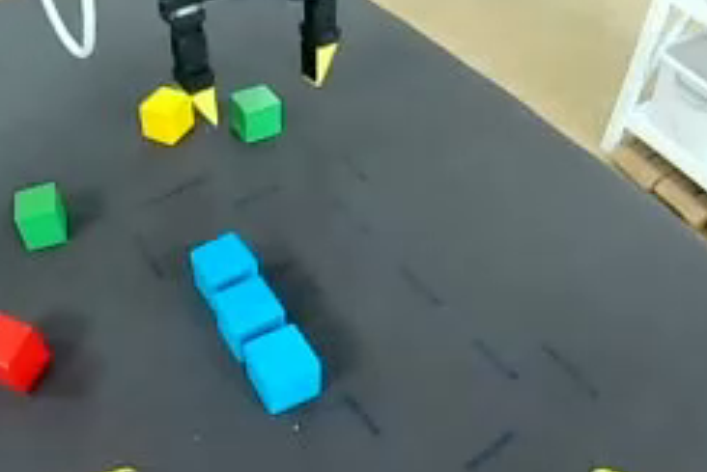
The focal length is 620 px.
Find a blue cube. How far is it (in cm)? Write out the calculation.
Location: (282, 360)
Endpoints: (266, 333), (301, 403)
Size in pixels = √((301 − 266)² + (403 − 333)²) = 78 px
Real size ≈ 4.0 cm
Depth = focal length × real size / size in pixels = 620 × 4.0 / 78 = 31.8 cm
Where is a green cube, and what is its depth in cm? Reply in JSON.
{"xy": [256, 114], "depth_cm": 44.3}
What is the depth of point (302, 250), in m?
0.392
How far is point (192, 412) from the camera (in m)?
0.308
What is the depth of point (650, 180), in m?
1.610
